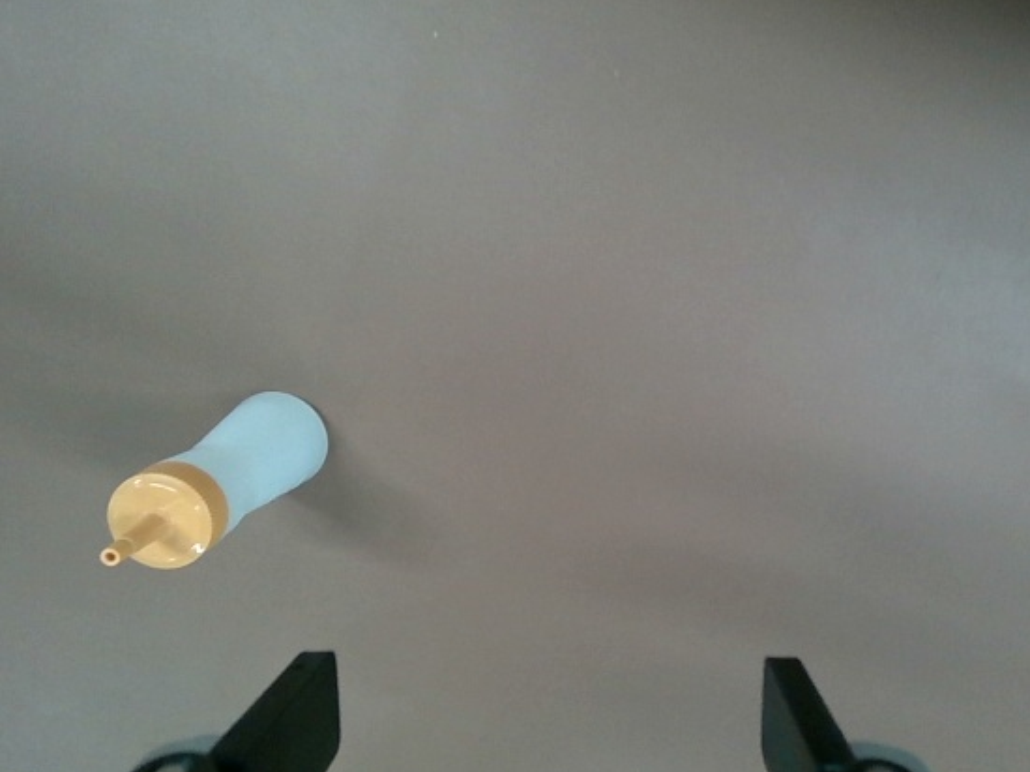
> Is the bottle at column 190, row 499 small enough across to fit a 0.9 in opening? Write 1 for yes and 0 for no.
0
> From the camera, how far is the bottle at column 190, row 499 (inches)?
approximately 14.6 in
